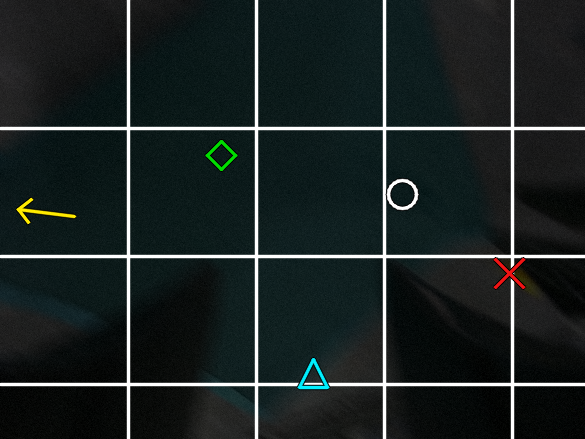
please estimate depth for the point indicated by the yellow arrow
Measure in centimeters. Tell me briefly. Roughly 16.5 cm.
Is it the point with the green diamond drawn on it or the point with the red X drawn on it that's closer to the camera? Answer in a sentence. Closer: the point with the green diamond drawn on it
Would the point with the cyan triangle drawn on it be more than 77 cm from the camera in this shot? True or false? false
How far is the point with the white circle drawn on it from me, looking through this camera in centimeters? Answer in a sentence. It's roughly 26.6 cm from the lens.
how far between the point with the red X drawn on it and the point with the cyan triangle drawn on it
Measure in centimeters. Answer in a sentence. That's roughly 22.6 cm.
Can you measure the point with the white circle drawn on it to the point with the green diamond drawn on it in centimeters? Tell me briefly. Best guess: 13.1 cm.
